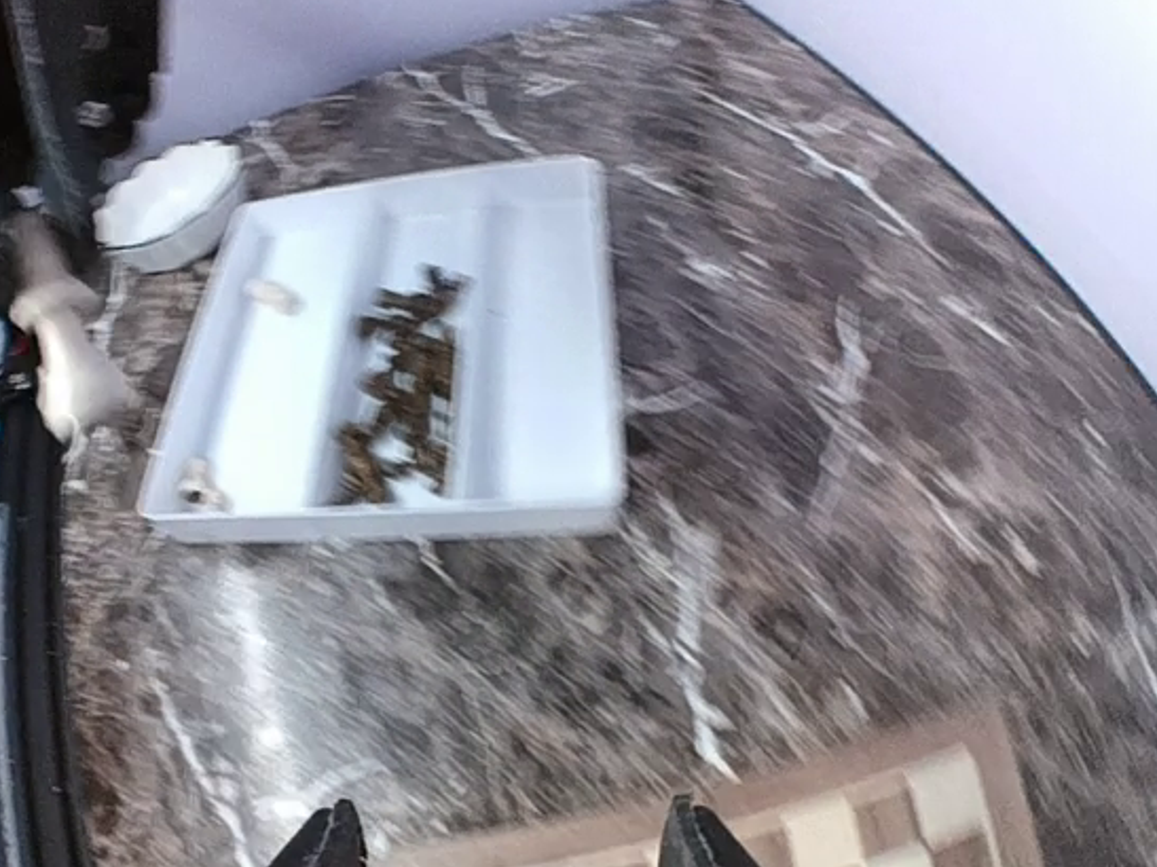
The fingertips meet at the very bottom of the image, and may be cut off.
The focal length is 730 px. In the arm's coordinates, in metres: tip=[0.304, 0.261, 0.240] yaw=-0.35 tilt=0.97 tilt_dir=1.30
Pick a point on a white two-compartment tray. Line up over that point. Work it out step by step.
White two-compartment tray: pixel (267, 379)
Spot straight below the gripper: (572, 848)
Error right in the picture ≈ -0.188 m
Error up in the picture ≈ 0.278 m
Picture right, in the arm's axes = (cos(yaw), sin(yaw)) = (cos(-0.35), sin(-0.35)) = (0.939, -0.343)
Picture up, in the arm's axes = (-sin(yaw), cos(yaw)) = (0.343, 0.939)
Move = error right * picture right + error up * picture up = -0.188 * (0.939, -0.343) + 0.278 * (0.343, 0.939) = (-0.081, 0.326) m
Goal = tip + move = (0.304, 0.261) + (-0.081, 0.326) = (0.223, 0.587) m
Length of the move = sqrt((-0.081)^2 + 0.326^2) = 0.336 m
Lined up before the move (within 0.02 m)? 0.336 >= 0.02, so no
